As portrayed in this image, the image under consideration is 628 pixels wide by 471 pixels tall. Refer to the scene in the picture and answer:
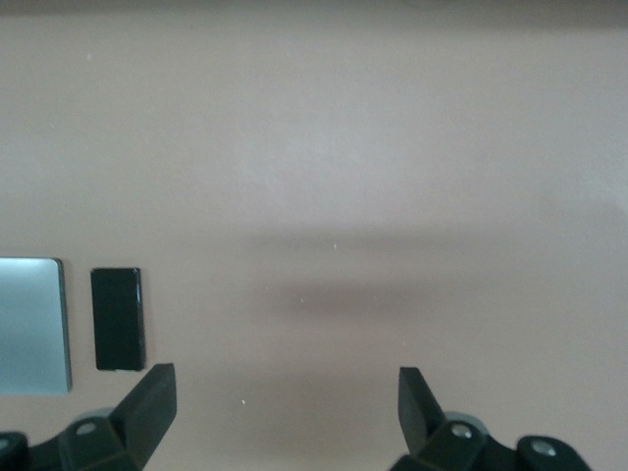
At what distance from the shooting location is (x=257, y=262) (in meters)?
0.55

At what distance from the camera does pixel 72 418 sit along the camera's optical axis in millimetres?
589

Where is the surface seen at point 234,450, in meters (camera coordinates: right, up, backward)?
(-0.128, -0.332, -0.586)

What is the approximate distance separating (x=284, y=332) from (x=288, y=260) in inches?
4.25

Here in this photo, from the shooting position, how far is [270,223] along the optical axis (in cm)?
54.7

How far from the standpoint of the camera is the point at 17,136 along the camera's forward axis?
1.795 ft

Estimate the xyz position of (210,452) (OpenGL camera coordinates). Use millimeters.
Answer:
(-165, -337, -587)

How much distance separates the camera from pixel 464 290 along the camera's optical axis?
548 mm

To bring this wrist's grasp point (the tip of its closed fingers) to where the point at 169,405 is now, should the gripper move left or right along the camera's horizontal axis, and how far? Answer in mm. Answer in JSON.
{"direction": "left", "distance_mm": 46}

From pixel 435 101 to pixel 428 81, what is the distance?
0.093 ft

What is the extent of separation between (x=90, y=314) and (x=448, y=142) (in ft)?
1.92

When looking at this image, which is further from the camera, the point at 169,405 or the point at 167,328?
the point at 167,328

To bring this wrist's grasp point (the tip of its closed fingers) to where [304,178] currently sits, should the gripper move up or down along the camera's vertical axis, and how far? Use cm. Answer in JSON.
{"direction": "up", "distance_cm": 14.3}

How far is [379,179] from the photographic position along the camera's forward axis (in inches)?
21.09

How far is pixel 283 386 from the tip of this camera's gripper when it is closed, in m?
0.44

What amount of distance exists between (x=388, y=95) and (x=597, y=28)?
29.0 cm

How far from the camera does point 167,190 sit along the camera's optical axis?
547mm

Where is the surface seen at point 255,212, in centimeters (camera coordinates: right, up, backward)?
(-8.7, 3.5, -54.6)

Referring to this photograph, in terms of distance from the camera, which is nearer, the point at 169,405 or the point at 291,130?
the point at 169,405

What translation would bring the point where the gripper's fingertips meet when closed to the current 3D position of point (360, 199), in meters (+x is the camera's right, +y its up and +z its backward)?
(0.073, 0.113, -0.376)

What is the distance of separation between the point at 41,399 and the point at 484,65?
82.4cm

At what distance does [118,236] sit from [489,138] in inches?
21.67

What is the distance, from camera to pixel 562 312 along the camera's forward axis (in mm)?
547

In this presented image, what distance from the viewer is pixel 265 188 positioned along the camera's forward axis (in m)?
0.54
